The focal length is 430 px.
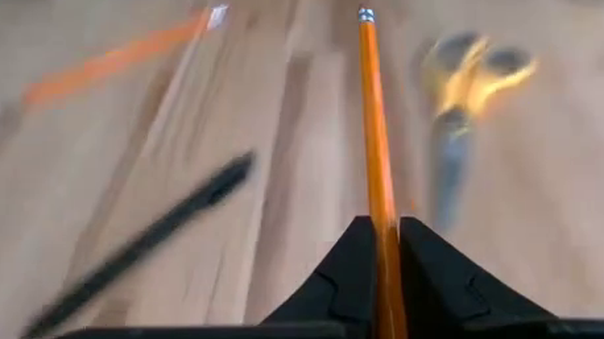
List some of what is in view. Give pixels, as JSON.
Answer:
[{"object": "orange pencil", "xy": [376, 176]}]

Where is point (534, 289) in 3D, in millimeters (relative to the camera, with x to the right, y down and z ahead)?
(113, 59, 199)

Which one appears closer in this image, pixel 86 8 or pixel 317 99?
pixel 317 99

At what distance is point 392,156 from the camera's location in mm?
265

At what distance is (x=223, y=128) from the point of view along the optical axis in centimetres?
29.8

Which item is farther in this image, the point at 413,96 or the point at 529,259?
the point at 413,96

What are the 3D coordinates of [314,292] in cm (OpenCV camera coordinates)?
(0.2, 1.9, 6.8)

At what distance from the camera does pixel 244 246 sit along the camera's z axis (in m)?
0.23

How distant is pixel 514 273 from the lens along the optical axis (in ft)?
0.67

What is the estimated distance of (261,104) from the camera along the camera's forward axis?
0.31 meters

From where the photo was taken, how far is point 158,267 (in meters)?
0.23

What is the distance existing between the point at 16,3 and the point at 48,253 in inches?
12.63

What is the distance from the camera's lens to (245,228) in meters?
0.24

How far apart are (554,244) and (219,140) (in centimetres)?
21.0

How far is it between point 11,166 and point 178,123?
0.11 metres

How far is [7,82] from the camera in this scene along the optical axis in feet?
1.17

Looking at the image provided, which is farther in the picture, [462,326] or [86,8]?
[86,8]

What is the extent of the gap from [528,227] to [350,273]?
18.6 cm
